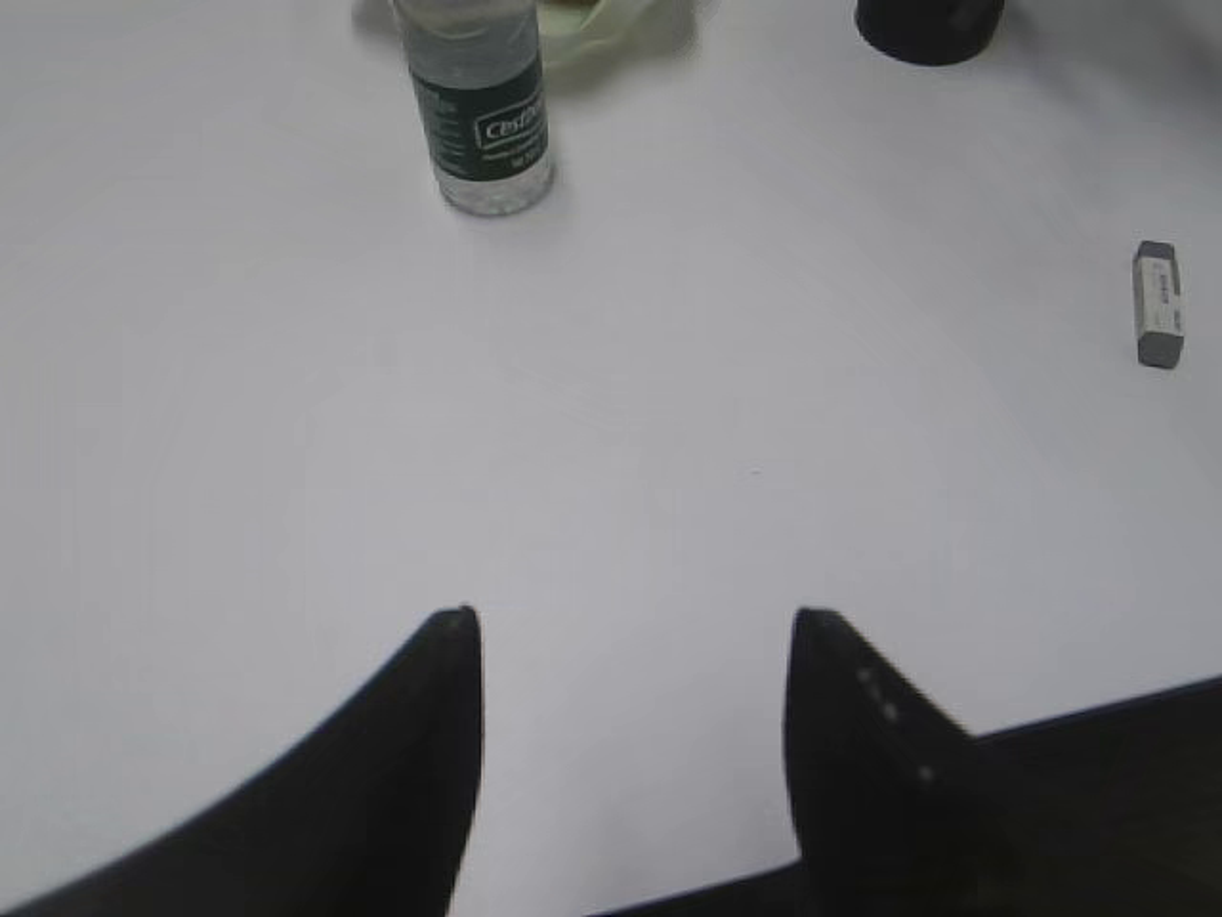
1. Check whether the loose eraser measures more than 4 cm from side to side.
no
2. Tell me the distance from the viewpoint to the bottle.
41.1 cm
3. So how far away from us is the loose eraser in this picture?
41.8 cm
